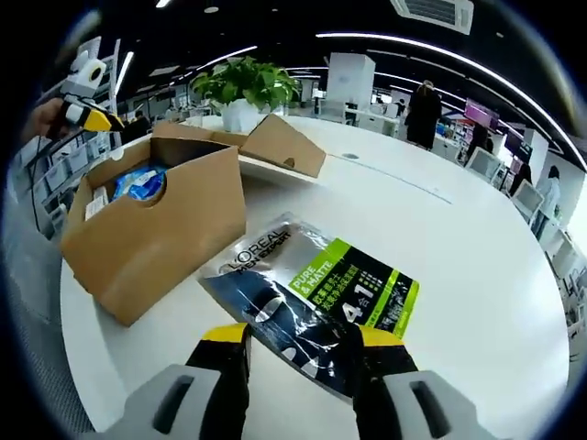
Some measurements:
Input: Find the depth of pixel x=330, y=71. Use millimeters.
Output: around 3881 millimeters
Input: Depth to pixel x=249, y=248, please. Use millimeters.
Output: around 180 millimeters
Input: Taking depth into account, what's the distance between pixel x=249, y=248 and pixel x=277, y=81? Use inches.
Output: around 24.9 inches
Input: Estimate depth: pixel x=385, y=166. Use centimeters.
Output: around 40.0 centimeters
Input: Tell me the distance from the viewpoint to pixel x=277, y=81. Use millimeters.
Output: around 503 millimeters
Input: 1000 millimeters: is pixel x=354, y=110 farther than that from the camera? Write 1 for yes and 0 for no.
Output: 1
